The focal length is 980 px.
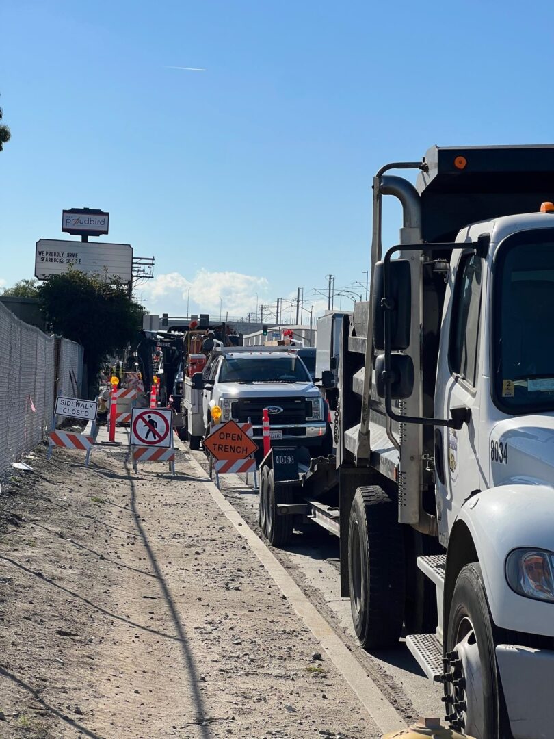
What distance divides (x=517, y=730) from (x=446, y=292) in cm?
264

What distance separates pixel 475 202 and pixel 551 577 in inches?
127

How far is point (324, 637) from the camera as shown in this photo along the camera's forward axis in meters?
7.13

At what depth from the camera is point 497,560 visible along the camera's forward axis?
12.0 feet

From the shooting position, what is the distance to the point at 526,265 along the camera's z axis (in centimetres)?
470

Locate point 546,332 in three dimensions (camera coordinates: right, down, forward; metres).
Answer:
(1.25, -0.17, 4.56)

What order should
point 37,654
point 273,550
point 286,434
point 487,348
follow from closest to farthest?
point 487,348, point 37,654, point 273,550, point 286,434

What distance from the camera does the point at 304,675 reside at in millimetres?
6230

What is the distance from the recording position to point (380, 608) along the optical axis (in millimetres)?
6504

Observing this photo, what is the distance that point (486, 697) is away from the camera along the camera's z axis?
3.67m

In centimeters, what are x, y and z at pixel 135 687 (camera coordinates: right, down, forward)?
(-84, 189, 583)

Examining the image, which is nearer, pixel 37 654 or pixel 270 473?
pixel 37 654

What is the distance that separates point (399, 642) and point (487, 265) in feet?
10.7

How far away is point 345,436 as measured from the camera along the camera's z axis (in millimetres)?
7930

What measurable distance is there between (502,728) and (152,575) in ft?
19.8

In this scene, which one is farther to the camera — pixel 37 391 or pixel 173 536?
pixel 37 391

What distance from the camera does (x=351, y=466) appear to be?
7.88 meters

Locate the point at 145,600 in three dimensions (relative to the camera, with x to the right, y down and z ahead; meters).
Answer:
(-1.10, 1.94, 8.21)

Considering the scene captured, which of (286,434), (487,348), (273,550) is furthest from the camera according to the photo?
(286,434)

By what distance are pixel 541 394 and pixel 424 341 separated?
1450mm

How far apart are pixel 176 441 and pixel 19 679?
799 inches

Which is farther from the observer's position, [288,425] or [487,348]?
[288,425]

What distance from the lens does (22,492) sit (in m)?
12.2
